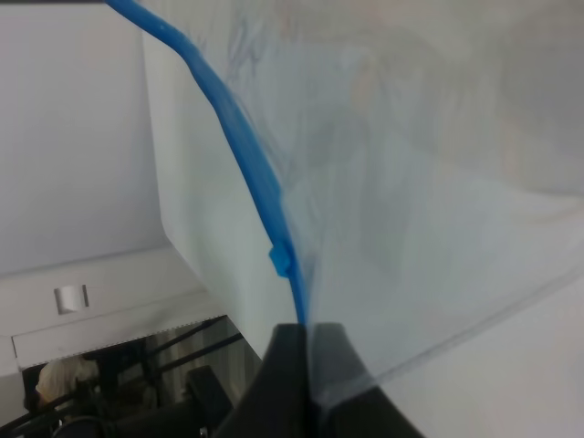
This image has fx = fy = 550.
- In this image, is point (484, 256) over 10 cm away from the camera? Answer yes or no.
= yes
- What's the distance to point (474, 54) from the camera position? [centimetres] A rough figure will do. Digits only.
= 25
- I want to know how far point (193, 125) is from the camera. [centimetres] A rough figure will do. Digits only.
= 62
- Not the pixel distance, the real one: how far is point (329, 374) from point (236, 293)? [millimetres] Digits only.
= 511
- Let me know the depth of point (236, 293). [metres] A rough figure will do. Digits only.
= 0.60
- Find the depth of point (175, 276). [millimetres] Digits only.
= 1484
